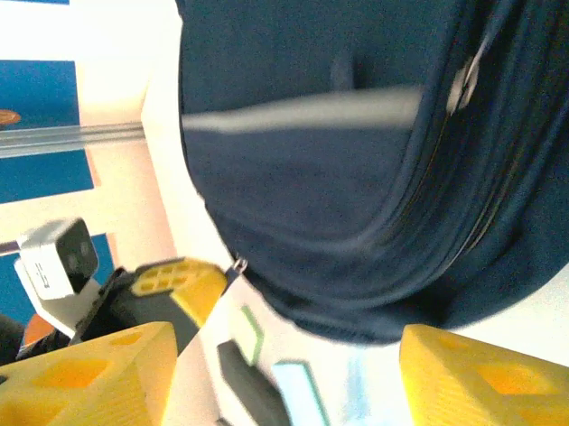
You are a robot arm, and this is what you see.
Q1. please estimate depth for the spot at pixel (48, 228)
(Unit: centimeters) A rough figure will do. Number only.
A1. 23

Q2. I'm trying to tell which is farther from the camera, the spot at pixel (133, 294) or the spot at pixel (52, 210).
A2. spot at pixel (52, 210)

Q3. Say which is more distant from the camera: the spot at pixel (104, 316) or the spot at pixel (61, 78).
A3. spot at pixel (61, 78)

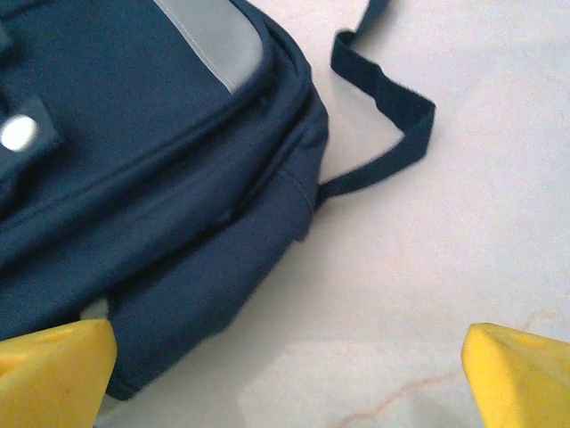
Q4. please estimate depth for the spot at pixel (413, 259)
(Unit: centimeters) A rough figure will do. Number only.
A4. 16

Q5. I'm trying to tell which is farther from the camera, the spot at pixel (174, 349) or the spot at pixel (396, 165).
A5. spot at pixel (396, 165)

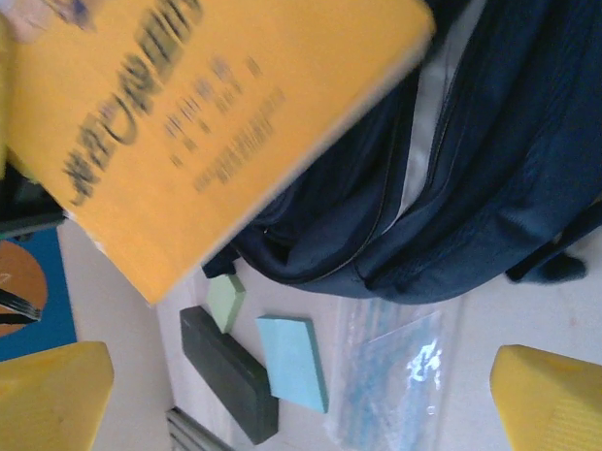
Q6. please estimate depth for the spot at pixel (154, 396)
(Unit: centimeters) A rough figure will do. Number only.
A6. 73

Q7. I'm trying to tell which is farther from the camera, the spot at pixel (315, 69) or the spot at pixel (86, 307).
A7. spot at pixel (86, 307)

